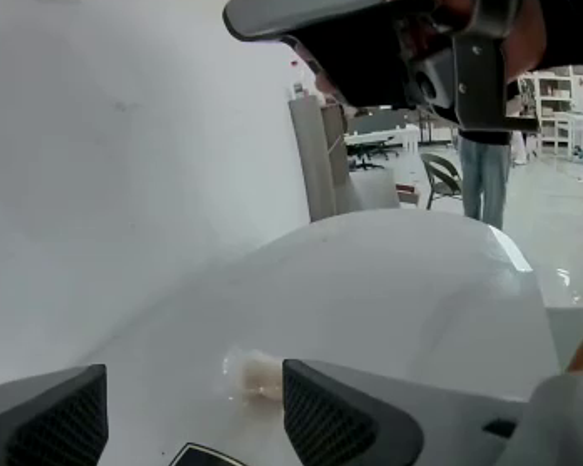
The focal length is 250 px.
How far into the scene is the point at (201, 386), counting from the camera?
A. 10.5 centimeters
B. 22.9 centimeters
B.
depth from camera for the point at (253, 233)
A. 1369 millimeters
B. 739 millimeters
B.
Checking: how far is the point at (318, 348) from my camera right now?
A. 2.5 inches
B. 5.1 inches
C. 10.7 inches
C.
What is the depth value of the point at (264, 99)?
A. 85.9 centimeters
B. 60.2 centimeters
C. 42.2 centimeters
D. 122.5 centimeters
A.
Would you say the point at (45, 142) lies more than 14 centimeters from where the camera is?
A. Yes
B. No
A.
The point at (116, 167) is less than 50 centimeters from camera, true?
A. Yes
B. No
A.
